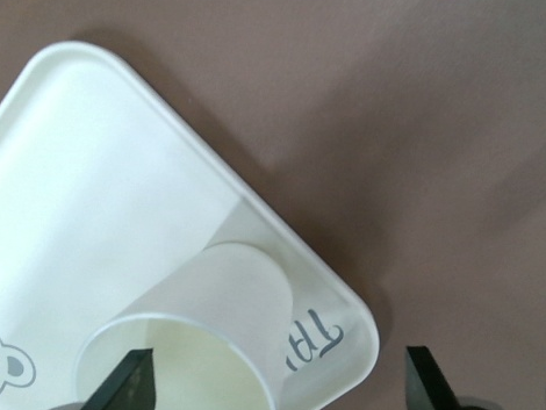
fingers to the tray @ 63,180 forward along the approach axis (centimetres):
7.5
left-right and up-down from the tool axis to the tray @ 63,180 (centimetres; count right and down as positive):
[-11.6, -5.8]
